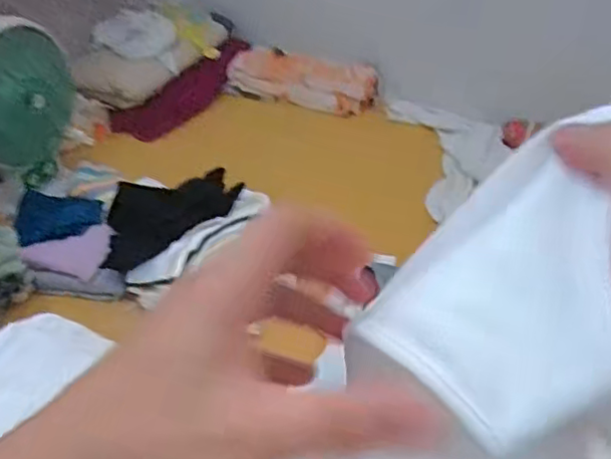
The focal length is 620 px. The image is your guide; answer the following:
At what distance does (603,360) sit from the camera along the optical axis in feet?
0.629

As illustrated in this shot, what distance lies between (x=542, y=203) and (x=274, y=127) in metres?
1.586

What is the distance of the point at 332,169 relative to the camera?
5.825ft

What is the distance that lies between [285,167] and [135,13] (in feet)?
1.908

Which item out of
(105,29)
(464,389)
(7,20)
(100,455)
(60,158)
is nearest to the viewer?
(100,455)

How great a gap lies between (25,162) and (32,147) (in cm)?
3.5

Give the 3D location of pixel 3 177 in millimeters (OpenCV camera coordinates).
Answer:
(-619, -107, 1270)

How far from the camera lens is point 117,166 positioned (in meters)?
1.591

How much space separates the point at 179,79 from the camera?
5.461 feet

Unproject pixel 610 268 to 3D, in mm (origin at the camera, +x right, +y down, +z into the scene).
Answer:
(100, 13, 205)

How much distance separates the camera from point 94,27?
1.640m

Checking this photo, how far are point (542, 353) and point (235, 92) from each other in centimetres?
167.2

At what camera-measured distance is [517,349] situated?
201 mm

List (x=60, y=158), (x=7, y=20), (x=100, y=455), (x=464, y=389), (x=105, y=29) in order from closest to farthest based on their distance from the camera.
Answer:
(x=100, y=455) → (x=464, y=389) → (x=7, y=20) → (x=60, y=158) → (x=105, y=29)

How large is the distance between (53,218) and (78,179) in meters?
0.103

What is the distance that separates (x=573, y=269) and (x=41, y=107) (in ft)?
4.162

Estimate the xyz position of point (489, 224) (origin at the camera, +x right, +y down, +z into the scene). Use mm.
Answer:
(69, -2, 235)

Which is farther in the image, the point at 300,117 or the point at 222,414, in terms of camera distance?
the point at 300,117

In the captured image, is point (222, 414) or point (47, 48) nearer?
point (222, 414)

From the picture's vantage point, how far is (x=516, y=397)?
0.632 ft

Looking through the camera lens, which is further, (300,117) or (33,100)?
(300,117)

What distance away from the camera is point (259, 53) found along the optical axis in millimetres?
1853

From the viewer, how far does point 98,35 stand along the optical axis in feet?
5.427
